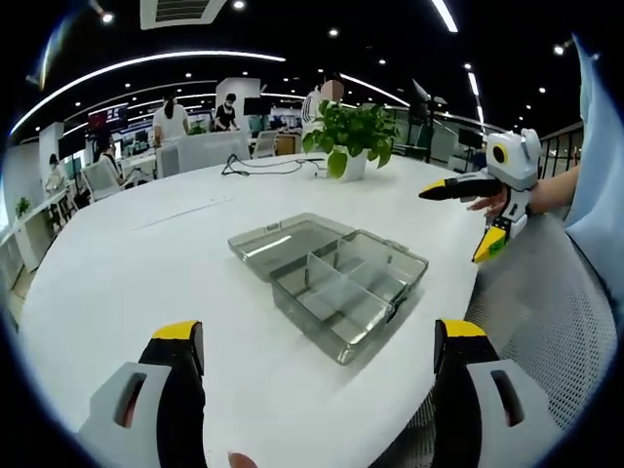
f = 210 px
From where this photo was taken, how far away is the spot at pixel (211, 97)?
422 cm.
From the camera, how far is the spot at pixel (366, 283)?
26 cm.
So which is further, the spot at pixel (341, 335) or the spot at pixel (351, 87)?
The spot at pixel (351, 87).
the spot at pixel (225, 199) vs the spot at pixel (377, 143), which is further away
The spot at pixel (377, 143).
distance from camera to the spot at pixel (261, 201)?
51 cm.
